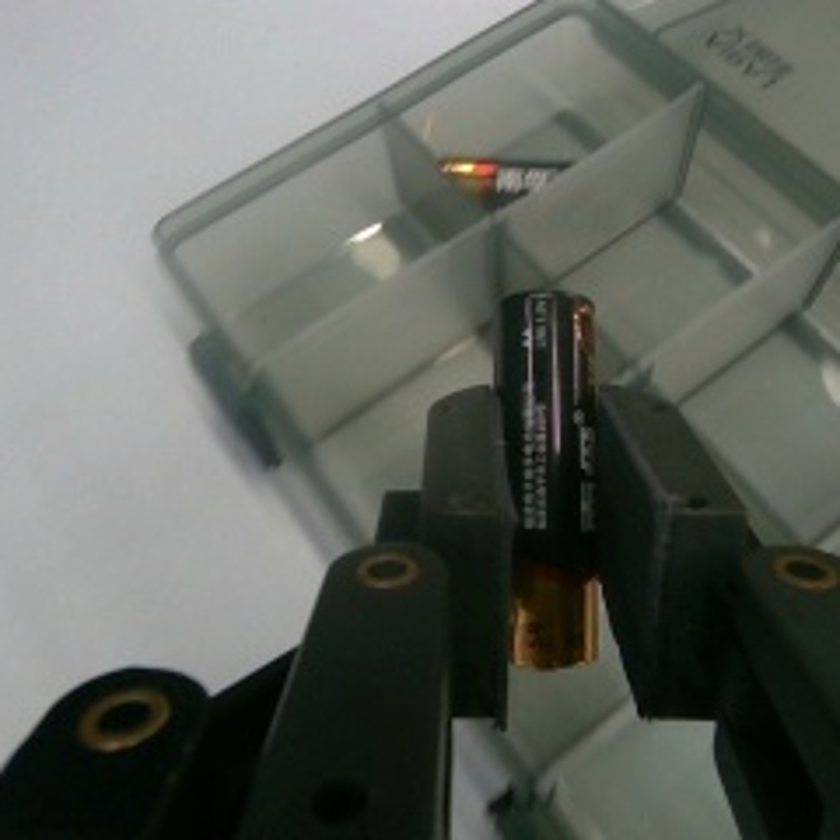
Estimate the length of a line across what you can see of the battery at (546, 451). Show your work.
Real span ≈ 5.2 cm
Opposite edges: (546, 292), (546, 666)
Span in pixels = 666 − 292 = 374 px
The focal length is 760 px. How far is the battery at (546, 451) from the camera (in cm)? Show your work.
Depth = focal length × real span ÷ span in pixels = 760 × 5.2 ÷ 374 = 10.6 cm
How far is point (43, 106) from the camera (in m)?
0.253
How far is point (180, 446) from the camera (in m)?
0.199
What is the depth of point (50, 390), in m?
0.208
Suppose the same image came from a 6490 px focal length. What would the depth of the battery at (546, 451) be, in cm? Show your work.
Depth = focal length × real span ÷ span in pixels = 6490 × 5.2 ÷ 374 = 90.2 cm
